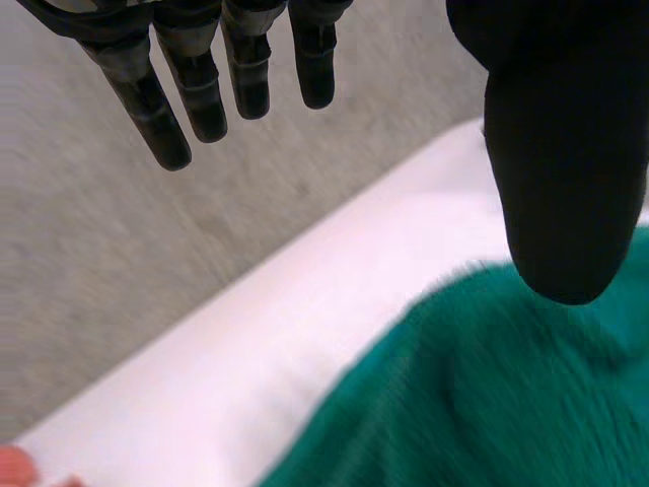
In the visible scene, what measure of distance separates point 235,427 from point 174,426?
0.085m

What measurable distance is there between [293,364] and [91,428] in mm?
277

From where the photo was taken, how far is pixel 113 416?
1.508ft

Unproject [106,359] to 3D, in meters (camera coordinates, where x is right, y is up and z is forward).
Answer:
(-0.330, -0.170, 0.596)

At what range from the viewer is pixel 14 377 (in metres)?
0.539

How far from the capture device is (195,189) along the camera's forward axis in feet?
2.125

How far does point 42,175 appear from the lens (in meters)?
0.540

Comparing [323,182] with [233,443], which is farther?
[323,182]

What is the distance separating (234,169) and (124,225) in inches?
7.75

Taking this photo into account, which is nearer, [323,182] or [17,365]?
[17,365]

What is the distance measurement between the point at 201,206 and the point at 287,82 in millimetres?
276

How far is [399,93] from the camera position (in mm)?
854

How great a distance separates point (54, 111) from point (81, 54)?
9.0 centimetres

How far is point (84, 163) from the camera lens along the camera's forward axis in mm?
565

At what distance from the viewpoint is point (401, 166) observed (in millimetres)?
849

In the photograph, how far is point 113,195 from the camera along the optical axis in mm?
587

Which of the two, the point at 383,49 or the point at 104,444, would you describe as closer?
the point at 104,444

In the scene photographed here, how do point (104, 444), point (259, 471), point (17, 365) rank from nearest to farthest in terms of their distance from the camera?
point (259, 471)
point (104, 444)
point (17, 365)

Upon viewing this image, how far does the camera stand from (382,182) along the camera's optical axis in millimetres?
813

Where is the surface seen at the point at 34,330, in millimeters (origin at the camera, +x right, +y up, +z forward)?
(-403, -116, 547)

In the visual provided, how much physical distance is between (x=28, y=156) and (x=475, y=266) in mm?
580

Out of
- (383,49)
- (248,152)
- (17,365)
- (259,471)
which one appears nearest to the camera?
(259,471)

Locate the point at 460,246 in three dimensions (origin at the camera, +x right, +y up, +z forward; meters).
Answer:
(0.143, 0.001, 0.420)
